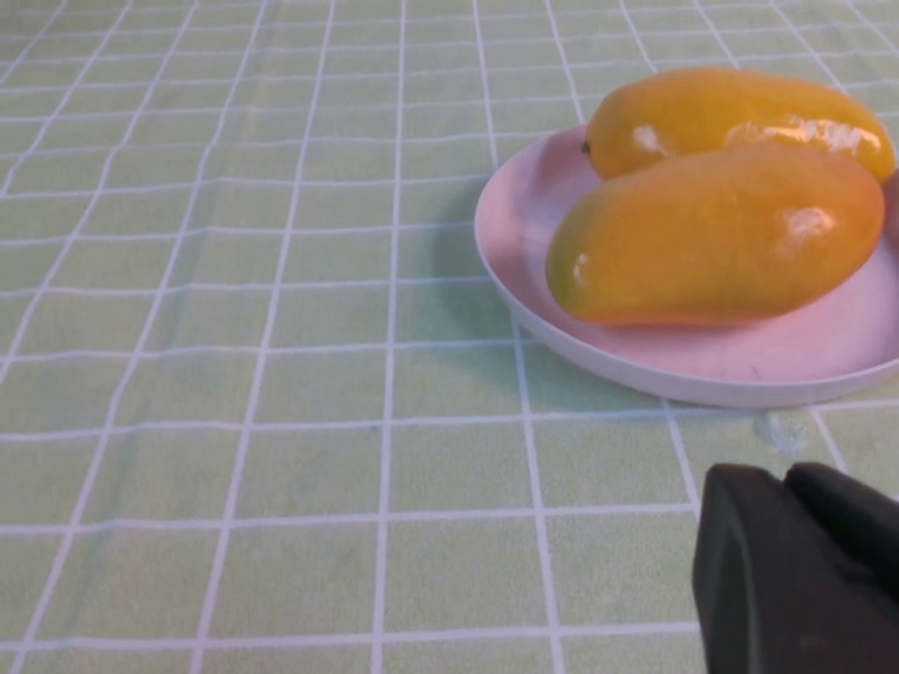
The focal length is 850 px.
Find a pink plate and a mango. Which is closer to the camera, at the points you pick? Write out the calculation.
Pink plate: at (835, 347), depth ~ 30.3 cm
Mango: at (735, 235), depth ~ 27.4 cm
Comparison: 27.4 < 30.3
Answer: mango
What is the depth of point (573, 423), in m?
0.284
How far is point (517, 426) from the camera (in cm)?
28.4
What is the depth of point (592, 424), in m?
0.283
